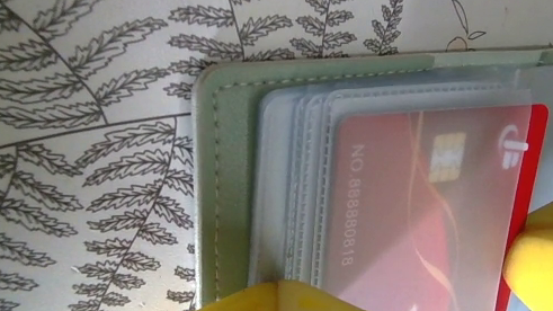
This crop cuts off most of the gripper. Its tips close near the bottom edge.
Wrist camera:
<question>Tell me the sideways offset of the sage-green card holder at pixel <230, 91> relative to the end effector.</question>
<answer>0.9 centimeters left to line up with the sage-green card holder.</answer>
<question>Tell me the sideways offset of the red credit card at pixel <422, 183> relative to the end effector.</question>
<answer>3.4 centimeters right to line up with the red credit card at pixel <422, 183>.</answer>
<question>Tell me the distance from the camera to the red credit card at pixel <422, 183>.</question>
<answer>I'd estimate 10.3 centimeters.</answer>
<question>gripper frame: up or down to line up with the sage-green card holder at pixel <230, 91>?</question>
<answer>To aim directly at the sage-green card holder at pixel <230, 91>, the end effector must shift, in its own frame, up.</answer>
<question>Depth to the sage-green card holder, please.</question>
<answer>Roughly 7.8 centimeters.</answer>
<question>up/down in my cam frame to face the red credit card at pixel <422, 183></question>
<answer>Looks like up.</answer>
